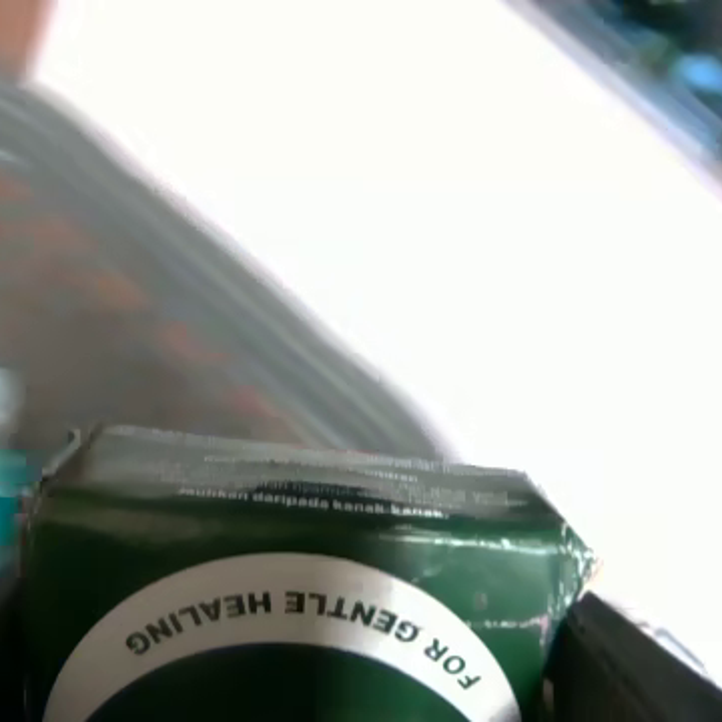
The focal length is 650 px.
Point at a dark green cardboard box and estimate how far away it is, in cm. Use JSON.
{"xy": [303, 542], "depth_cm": 6.9}
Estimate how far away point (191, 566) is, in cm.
7.0
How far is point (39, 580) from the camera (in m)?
0.070
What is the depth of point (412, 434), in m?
0.268
